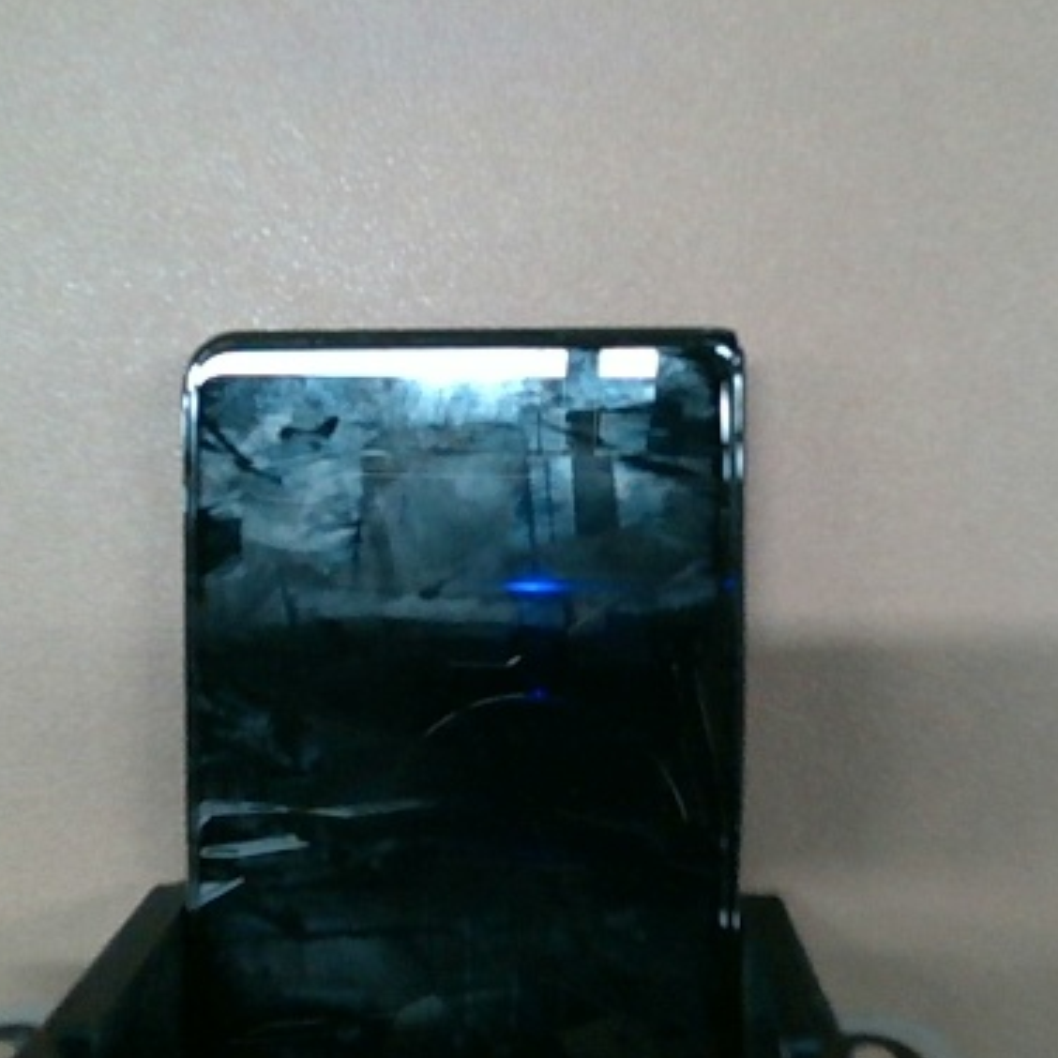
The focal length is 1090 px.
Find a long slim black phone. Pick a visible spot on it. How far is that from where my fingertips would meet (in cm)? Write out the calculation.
Where the fingertips would meet: pixel (475, 935), depth ≈ 16.4 cm
Long slim black phone: pixel (462, 541), depth ≈ 13.5 cm
Forward = object depth − fingertip depth = 13.5 − 16.4 = -2.9 cm
Right of the fingertips ≈ 0.0 cm
Down from the fingertips ≈ -5.9 cm
Total distance = √(forward² + right² + down²) = √((-2.9)² + 0.0² + (-5.9)²) = 6.6 cm
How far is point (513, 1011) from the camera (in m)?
0.136
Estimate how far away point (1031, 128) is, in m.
0.149
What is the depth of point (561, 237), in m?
0.149
